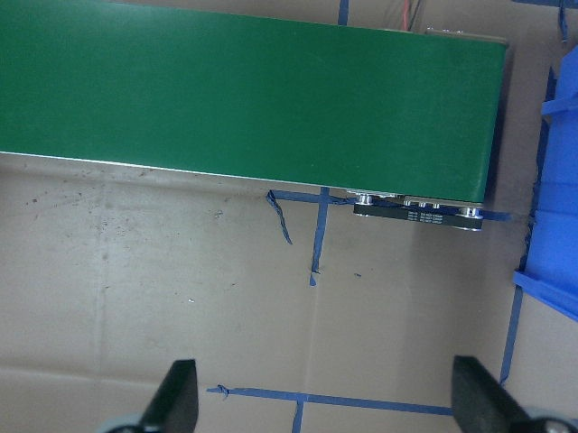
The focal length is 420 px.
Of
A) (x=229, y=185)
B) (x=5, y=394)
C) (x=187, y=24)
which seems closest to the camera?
(x=187, y=24)

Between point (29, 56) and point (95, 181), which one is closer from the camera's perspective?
point (29, 56)

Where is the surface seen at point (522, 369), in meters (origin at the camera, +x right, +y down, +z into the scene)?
(0.272, 0.186, 0.496)

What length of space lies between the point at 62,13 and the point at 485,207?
0.481 m

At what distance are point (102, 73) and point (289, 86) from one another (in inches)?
7.03

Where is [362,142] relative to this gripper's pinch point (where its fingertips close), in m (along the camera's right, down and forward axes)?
(0.055, -0.128, 0.241)

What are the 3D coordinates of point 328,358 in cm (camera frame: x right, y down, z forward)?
(4.0, 17.3, 49.8)

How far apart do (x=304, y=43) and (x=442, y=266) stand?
290mm

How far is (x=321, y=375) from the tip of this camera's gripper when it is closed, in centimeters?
36.6

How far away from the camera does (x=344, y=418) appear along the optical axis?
0.505 meters

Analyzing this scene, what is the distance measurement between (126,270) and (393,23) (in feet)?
1.349

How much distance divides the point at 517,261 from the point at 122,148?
44.8 centimetres

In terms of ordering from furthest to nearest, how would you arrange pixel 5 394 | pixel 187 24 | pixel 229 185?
pixel 5 394 > pixel 229 185 > pixel 187 24

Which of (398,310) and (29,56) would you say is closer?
(29,56)

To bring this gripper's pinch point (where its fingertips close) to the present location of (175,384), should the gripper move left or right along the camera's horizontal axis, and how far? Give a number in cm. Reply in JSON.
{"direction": "left", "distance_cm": 4.7}

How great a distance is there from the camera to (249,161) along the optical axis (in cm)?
40.4

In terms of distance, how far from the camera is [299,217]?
18.90 inches

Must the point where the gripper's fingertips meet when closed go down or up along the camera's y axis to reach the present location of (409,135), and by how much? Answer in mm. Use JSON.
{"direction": "up", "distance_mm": 135}

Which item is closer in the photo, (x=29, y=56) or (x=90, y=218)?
(x=29, y=56)

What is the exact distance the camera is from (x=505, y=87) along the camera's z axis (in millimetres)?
461

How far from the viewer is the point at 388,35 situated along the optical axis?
0.390 metres

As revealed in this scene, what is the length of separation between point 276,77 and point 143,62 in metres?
0.128

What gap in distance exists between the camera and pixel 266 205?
479mm

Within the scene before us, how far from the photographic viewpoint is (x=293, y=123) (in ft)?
1.311

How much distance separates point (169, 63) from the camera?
39.5cm

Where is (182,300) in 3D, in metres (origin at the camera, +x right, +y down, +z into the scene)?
(-0.131, 0.103, 0.492)

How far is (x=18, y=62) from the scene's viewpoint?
0.397 meters
